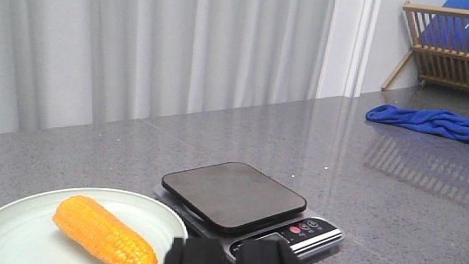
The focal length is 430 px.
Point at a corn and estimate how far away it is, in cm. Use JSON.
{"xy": [81, 218], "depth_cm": 40.5}
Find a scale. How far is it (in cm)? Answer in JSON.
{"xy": [228, 202], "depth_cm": 47.8}
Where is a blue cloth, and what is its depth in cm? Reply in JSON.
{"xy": [445, 124], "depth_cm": 93.9}
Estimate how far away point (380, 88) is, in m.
1.346
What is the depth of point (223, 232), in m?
0.436
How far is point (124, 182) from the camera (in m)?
0.576
